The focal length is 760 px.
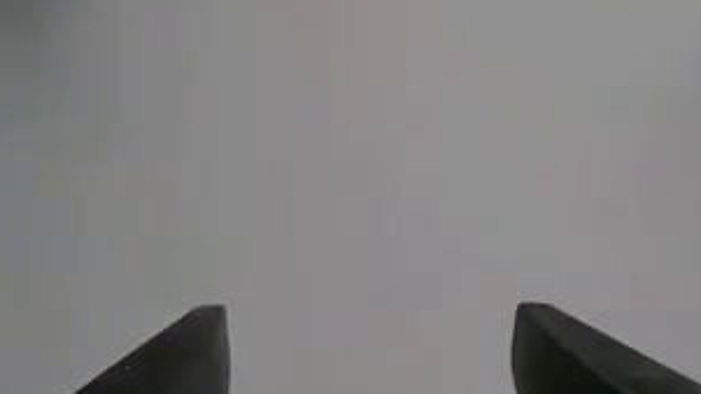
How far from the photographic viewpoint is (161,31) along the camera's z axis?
29.0 cm

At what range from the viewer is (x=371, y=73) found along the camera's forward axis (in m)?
0.30

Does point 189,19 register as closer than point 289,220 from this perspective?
No

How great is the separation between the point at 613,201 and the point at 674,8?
0.364ft

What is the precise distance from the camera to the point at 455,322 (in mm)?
266

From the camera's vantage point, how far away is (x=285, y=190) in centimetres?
27.3

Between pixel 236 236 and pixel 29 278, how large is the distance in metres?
0.07

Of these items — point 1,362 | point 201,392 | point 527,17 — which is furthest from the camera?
point 527,17

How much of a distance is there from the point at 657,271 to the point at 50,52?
0.796 feet

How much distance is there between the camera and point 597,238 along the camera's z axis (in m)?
0.29

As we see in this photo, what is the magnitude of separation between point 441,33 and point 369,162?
2.78 inches

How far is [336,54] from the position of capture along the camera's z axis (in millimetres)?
302

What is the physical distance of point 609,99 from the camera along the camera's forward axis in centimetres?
32.3

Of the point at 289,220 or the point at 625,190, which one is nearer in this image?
the point at 289,220

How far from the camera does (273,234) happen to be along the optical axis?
0.27 metres

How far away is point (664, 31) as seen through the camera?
34.6 centimetres

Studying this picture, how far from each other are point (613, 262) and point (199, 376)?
23.8 cm

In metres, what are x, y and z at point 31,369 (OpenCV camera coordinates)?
(-0.099, 0.054, 0.228)

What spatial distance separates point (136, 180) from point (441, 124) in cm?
11.8

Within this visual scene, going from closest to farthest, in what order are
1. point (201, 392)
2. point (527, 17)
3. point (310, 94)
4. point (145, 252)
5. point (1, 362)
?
point (201, 392) → point (1, 362) → point (145, 252) → point (310, 94) → point (527, 17)

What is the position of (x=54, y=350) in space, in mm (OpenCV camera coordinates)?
(-93, 48, 232)

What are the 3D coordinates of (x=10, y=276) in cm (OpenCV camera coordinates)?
(-11.0, 2.6, 23.8)

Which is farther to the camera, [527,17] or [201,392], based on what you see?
[527,17]
